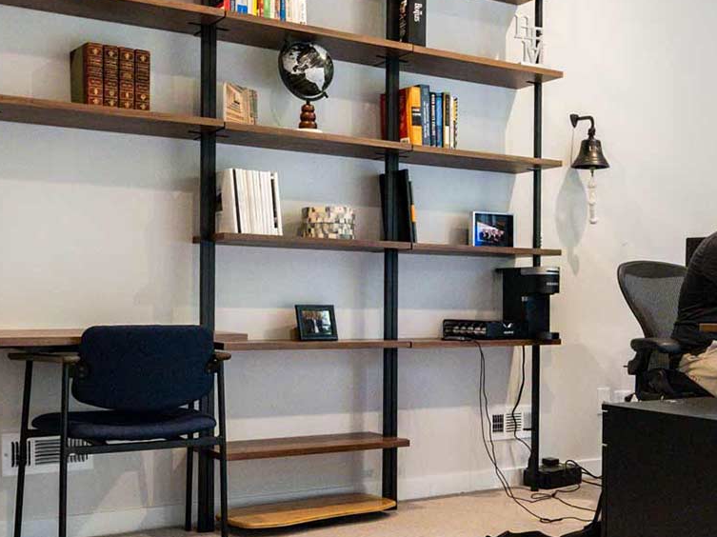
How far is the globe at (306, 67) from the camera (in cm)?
385.0
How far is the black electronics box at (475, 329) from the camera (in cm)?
424.2
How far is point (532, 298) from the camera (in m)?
4.36
